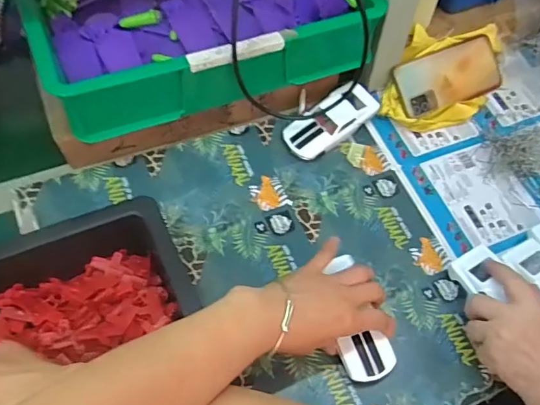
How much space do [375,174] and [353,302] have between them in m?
0.215

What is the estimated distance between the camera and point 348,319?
0.413m

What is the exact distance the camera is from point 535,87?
2.217 feet

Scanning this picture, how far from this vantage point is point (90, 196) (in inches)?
22.29

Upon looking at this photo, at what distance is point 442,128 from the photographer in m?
0.635

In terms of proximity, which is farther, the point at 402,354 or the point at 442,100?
the point at 442,100

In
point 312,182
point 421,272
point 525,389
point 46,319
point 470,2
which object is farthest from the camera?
point 470,2

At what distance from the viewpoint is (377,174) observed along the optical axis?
0.598 metres

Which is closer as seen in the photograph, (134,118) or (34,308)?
(34,308)

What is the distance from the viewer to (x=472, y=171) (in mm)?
605

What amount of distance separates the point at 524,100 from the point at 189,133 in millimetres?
466

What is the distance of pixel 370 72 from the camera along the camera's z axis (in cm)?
62.9

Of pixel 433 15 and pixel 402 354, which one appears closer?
pixel 402 354

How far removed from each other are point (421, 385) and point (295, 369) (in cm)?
12.9

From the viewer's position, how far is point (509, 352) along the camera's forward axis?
420 millimetres

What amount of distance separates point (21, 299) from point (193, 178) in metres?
0.224

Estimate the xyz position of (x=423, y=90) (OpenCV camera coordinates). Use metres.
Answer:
(0.204, -0.146, 0.635)

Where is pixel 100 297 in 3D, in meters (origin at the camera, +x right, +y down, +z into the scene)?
(-0.160, 0.091, 0.460)

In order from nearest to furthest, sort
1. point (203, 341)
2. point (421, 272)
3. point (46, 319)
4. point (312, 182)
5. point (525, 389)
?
point (203, 341)
point (525, 389)
point (46, 319)
point (421, 272)
point (312, 182)

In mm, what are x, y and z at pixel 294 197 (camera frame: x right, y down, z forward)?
(31, -5, 581)

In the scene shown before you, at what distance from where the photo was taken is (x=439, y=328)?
0.494m

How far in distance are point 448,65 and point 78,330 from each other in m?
0.552

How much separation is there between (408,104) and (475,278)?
0.249m
